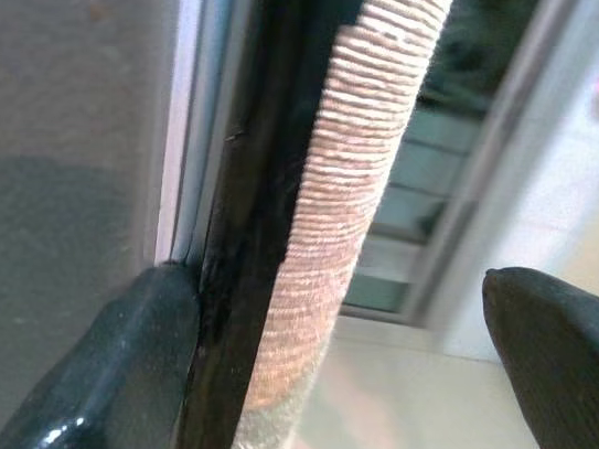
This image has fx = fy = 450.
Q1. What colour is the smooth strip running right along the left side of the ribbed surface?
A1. Black

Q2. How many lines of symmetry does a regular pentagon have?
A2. A regular pentagon has five lines of symmetry.

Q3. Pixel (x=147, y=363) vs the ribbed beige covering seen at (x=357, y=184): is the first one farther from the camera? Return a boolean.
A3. False

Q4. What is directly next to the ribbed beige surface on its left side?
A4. A glossy black strip

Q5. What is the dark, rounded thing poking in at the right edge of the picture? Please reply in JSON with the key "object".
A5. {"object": "gripper finger"}

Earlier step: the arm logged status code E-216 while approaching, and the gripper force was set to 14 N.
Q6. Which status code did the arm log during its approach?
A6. The arm logged status code E-216 during its approach.

